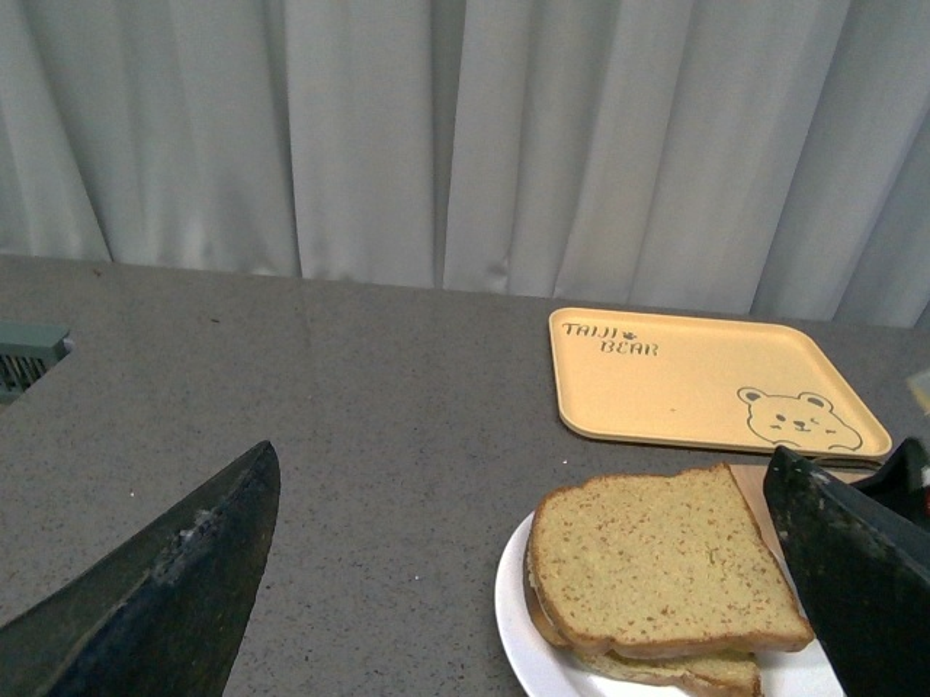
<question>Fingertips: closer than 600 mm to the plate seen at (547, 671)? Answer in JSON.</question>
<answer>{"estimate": true}</answer>
